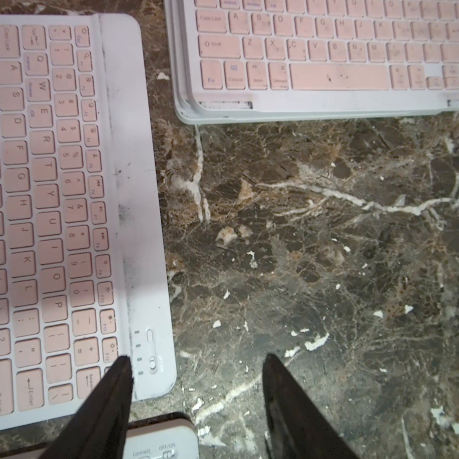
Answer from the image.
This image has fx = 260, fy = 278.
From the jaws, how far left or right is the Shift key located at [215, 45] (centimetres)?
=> Right: 1.4 centimetres
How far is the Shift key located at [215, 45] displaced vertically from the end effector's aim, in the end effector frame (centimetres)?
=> Up: 11.2 centimetres
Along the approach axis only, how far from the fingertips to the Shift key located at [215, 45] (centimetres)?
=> About 16.0 centimetres
